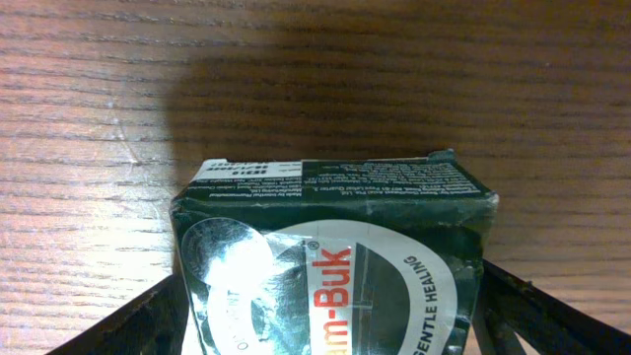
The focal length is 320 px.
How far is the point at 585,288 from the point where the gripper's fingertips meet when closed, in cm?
8.5

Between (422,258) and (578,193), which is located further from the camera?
(578,193)

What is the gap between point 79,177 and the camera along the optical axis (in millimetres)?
81

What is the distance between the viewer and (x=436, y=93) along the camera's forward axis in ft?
0.242

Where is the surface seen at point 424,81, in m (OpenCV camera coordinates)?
(0.026, -0.022, 0.073)

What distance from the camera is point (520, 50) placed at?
2.76 inches

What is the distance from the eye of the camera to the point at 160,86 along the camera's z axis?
0.237ft

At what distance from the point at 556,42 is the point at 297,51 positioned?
0.187 feet

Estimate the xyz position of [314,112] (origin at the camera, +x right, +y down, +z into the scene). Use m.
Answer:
(0.000, -0.015, 0.075)

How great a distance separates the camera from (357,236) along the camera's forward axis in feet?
0.197

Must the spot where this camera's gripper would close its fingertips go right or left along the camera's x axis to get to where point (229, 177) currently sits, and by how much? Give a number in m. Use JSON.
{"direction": "left", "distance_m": 0.017}

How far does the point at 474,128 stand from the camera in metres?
0.077

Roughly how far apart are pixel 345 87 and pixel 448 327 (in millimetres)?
59

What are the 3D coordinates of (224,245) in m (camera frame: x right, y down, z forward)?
(-0.017, 0.013, 0.061)

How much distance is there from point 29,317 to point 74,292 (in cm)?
1.9

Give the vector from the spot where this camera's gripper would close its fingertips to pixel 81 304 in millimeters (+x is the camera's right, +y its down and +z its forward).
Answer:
(-71, 4, 2)

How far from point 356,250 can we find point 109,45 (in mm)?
68

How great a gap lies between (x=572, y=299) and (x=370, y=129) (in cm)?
8.7

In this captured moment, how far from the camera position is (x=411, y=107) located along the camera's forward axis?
2.96 inches

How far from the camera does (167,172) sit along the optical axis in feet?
0.264

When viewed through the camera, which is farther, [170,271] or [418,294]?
[170,271]

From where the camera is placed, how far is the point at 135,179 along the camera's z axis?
0.081 meters

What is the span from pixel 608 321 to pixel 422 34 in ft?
0.370

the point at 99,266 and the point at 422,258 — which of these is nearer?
the point at 422,258
